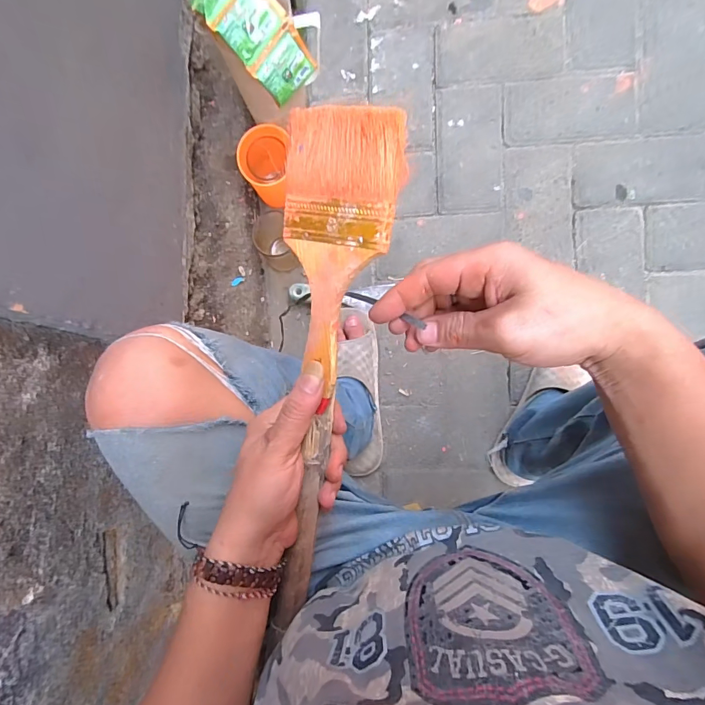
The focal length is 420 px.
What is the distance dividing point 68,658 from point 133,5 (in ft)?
2.599

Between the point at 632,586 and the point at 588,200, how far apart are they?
649 millimetres

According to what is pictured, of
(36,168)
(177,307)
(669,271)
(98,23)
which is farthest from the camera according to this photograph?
(669,271)

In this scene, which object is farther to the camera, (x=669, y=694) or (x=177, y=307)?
(x=177, y=307)

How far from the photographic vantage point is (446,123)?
75.5 centimetres

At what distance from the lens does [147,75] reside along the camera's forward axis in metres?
0.604

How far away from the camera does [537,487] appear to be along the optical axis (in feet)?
1.193

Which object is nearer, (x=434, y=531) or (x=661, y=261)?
(x=434, y=531)

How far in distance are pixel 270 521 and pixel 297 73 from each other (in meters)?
0.618

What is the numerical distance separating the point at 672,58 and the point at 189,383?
0.918 m

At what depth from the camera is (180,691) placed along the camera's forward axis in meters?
0.236

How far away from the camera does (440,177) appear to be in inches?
29.32

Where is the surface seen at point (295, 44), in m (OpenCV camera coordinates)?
(-0.081, -0.404, 0.606)

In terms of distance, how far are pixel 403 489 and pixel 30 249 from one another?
586 millimetres

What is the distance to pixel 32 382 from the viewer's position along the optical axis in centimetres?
38.0

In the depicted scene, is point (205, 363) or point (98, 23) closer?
point (205, 363)

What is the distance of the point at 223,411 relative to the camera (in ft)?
1.002

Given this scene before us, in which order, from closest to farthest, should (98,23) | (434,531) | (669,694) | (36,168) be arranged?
(669,694) < (434,531) < (36,168) < (98,23)

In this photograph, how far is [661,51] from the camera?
2.516 ft

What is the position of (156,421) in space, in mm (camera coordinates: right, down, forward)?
(-136, 49, 275)

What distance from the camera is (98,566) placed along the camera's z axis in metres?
0.450

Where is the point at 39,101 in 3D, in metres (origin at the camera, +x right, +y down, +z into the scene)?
(-0.296, -0.231, 0.403)

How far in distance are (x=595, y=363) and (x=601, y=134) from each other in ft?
2.161
